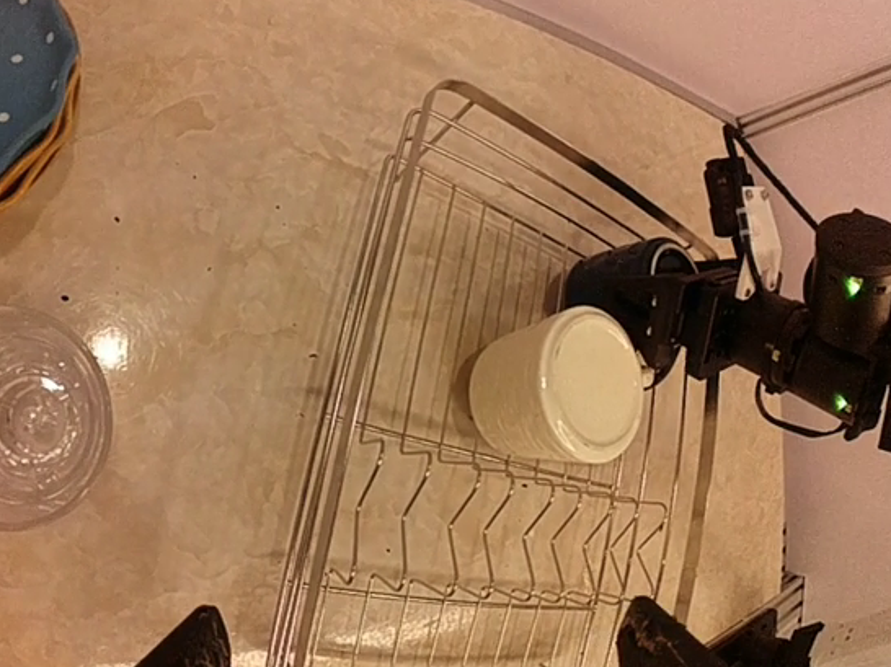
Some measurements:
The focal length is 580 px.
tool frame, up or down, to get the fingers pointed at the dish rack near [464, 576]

down

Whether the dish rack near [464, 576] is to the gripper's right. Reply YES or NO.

YES

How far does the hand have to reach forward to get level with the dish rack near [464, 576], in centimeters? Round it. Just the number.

24

